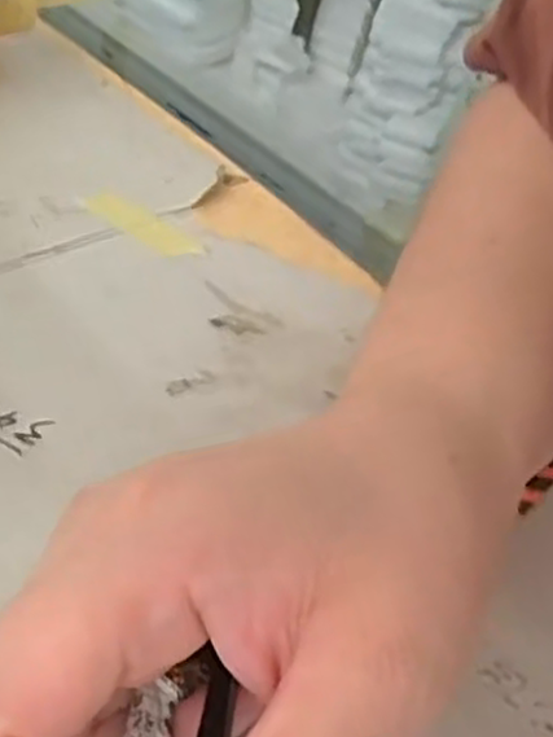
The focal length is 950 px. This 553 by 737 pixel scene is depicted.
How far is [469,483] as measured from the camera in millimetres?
181

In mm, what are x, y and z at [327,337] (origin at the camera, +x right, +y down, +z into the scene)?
(15, -9, 310)

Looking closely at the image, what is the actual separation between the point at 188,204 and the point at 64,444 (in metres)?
0.129

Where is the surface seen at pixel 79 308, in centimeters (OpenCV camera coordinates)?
(-6.3, -1.8, 30.3)

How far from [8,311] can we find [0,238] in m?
0.038

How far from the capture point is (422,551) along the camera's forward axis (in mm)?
165

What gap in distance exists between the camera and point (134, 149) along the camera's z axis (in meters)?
0.382

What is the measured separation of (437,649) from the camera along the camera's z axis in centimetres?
15.5

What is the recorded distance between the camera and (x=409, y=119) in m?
1.452

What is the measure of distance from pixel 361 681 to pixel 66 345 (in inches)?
6.72

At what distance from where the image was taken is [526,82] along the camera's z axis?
32.1cm

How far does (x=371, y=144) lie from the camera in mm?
1489

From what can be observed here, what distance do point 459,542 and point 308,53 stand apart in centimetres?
167.0

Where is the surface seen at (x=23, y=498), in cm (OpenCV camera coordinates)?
(-6.5, 3.3, 23.9)

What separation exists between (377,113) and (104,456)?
127.3 cm

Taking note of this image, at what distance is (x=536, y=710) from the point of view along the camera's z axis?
21.9cm

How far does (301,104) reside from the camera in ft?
5.605

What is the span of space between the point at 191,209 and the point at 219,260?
3.1cm
